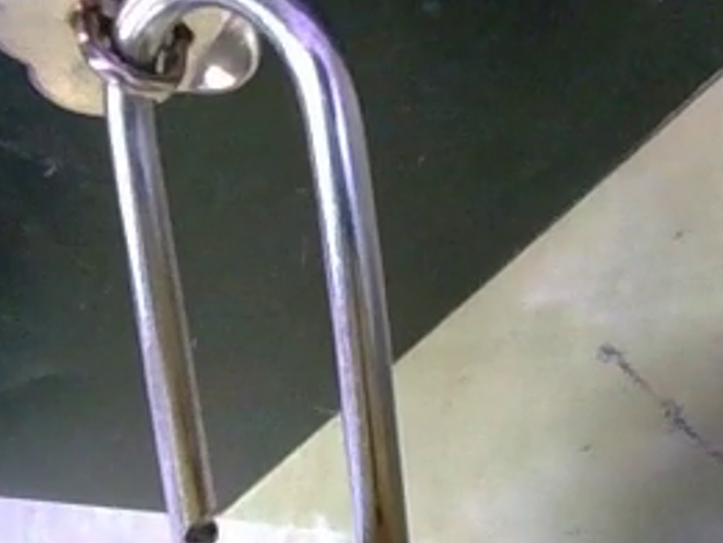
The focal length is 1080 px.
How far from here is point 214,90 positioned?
9.2 centimetres

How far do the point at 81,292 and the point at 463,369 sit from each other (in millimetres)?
48

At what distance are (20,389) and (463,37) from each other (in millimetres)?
85

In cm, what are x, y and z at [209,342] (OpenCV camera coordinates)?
(-2.0, 0.9, 14.2)

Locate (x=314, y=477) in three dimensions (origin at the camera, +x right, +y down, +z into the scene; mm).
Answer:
(-7, 32, 168)

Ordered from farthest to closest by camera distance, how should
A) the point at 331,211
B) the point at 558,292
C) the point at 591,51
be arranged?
the point at 558,292
the point at 591,51
the point at 331,211

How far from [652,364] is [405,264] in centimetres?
3.5

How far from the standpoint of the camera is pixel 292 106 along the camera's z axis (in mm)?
104

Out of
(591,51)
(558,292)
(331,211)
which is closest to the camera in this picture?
(331,211)

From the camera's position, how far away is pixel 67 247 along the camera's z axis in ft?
0.401

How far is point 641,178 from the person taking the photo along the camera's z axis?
0.116 meters

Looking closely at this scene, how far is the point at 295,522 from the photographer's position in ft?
0.560

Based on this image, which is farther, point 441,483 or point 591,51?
point 441,483

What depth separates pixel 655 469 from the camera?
0.349 ft

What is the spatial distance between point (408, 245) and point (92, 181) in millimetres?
38

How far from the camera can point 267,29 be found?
0.075 meters

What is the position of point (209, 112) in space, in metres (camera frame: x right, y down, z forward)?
(-0.015, -0.015, 0.103)

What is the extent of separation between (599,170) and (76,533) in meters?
0.199

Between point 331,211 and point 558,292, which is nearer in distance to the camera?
point 331,211

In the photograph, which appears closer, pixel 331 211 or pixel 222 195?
pixel 331 211

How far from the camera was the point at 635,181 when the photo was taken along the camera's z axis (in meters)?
0.116

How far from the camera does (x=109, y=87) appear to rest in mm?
86

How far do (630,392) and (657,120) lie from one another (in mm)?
29
